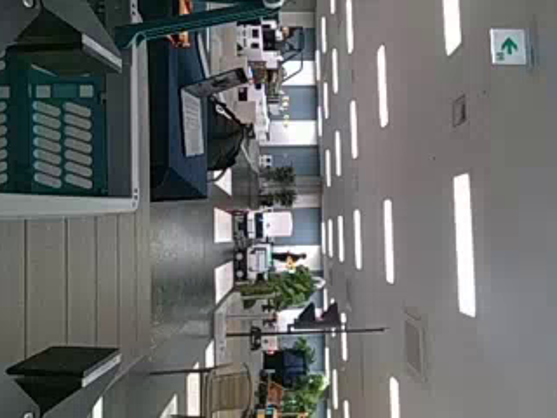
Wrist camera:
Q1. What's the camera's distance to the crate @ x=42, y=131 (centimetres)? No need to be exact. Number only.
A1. 37

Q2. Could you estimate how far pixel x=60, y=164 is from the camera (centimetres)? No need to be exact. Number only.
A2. 38

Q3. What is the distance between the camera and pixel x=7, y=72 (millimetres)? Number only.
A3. 352

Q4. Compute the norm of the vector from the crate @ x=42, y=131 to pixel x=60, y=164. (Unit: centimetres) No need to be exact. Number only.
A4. 3

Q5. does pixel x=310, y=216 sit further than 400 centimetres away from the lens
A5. Yes

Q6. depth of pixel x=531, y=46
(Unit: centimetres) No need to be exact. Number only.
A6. 234

